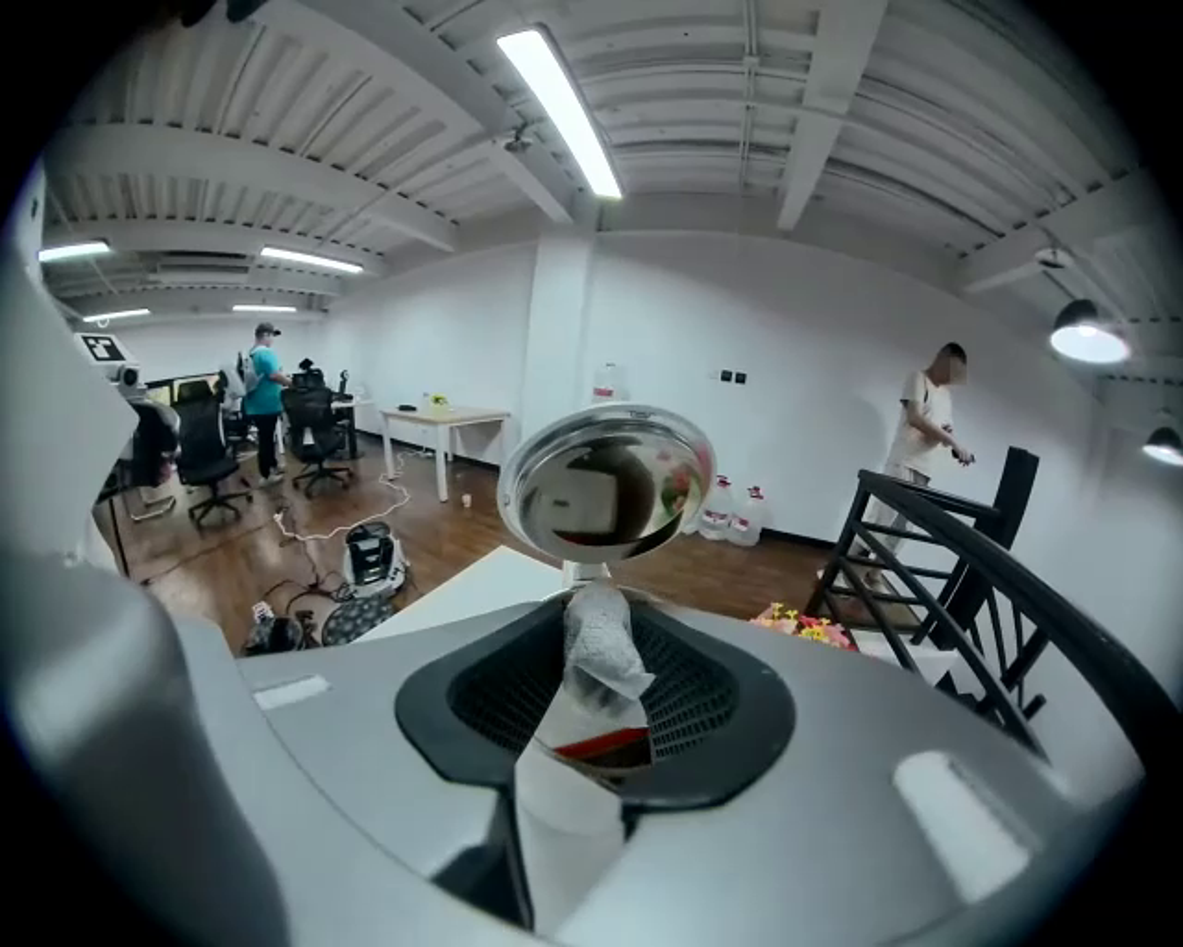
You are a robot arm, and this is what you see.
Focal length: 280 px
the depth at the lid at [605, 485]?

~15.1 centimetres

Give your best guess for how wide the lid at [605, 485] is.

~12.0 centimetres

